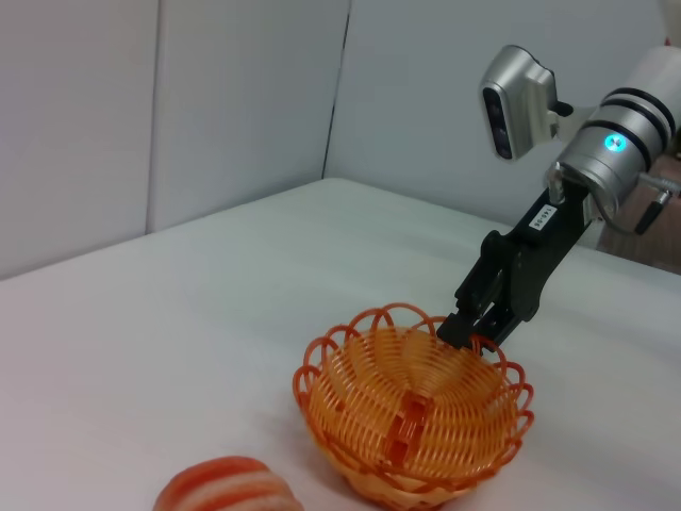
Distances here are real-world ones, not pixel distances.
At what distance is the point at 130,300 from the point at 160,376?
0.10 m

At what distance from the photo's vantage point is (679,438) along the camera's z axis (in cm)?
43.2

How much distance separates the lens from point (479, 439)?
35.1cm

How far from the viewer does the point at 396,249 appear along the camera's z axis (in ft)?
2.24

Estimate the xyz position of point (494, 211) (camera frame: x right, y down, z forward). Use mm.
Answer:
(206, -60, 833)

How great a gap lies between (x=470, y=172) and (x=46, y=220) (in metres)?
0.53

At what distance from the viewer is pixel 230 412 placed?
0.37 metres

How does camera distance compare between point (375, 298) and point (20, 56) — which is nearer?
point (20, 56)

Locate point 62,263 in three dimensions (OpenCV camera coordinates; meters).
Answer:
(-0.211, 0.004, 0.509)

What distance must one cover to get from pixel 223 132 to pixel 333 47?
9.10 inches

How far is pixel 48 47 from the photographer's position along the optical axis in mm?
432

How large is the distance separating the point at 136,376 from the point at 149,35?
0.27 m

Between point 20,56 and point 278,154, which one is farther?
point 278,154

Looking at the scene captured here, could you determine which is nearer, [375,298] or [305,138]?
[375,298]

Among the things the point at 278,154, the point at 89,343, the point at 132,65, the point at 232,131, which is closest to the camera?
the point at 89,343

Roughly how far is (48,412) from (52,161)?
0.20 metres

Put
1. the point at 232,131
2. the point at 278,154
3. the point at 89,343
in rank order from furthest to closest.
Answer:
the point at 278,154 → the point at 232,131 → the point at 89,343

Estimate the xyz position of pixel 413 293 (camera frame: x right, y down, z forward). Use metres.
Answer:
(0.072, 0.031, 0.581)

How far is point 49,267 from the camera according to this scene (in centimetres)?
49.9

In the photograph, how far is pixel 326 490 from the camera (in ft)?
1.07

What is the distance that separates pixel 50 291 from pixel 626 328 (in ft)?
1.59

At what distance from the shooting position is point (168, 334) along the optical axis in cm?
43.9

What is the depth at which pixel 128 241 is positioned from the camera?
0.57 metres
